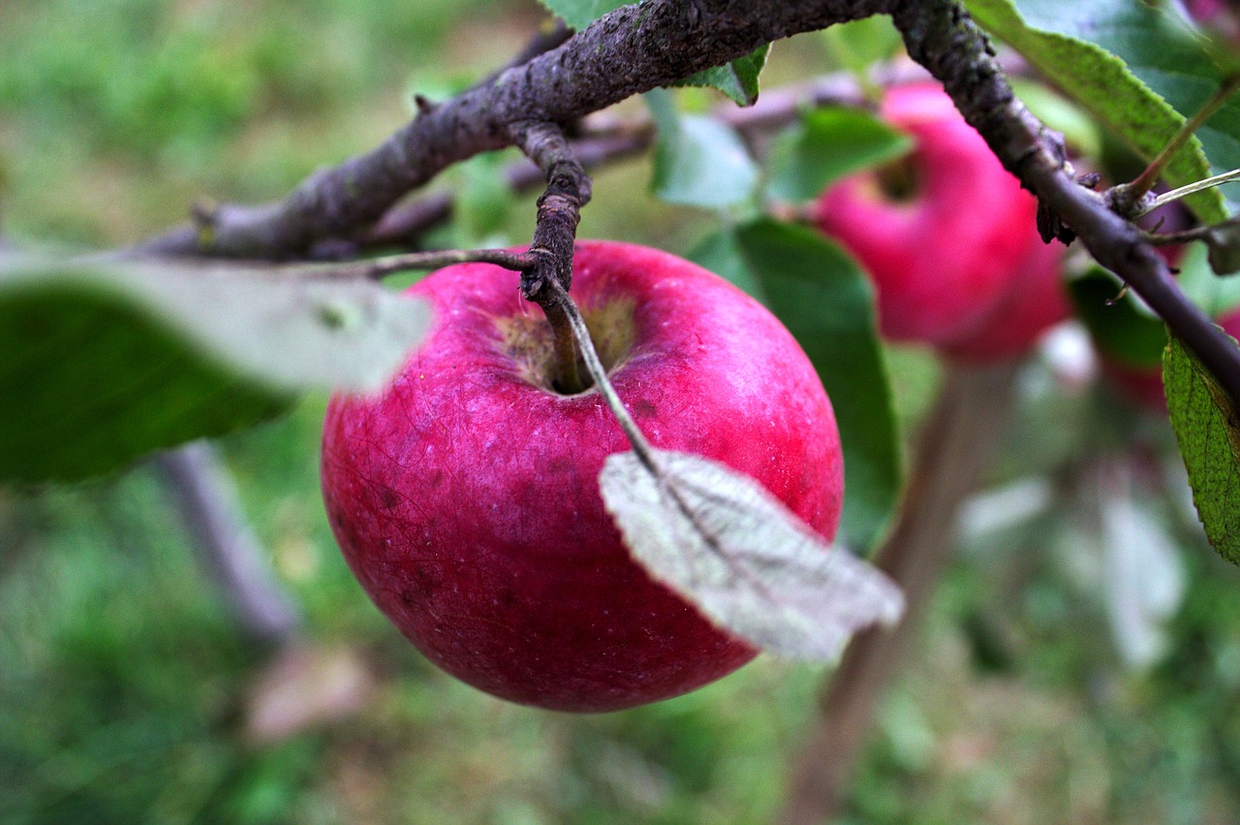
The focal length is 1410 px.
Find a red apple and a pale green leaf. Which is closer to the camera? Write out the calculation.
Red apple: pixel (531, 469), depth ≈ 19.9 cm
Pale green leaf: pixel (743, 555), depth ≈ 17.4 cm
Comparison: 17.4 < 19.9
Closer to the camera: pale green leaf
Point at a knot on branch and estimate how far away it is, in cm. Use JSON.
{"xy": [552, 246], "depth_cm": 19.5}
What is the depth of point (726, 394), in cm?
20.7
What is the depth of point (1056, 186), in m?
0.18
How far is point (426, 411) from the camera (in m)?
0.21
